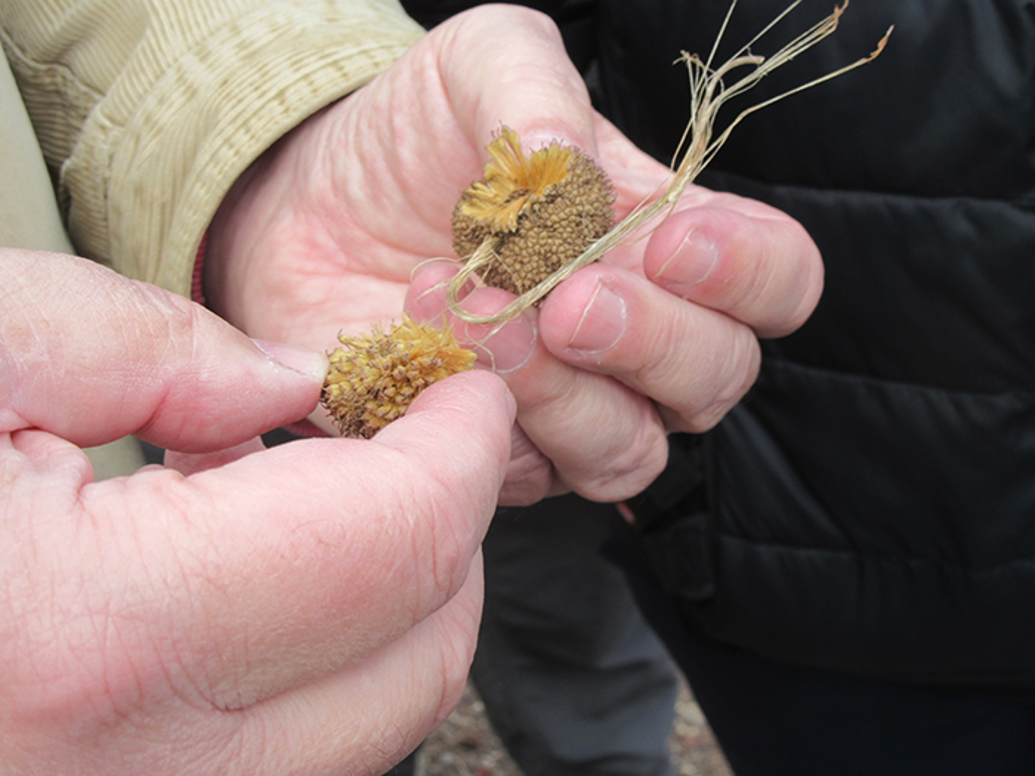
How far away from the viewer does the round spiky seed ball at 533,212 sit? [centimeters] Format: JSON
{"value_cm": 15}
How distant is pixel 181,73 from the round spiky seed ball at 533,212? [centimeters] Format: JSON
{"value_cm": 7}
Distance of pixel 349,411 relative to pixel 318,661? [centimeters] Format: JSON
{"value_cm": 4}
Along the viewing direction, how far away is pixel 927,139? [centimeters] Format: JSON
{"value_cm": 16}
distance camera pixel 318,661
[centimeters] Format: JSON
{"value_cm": 11}
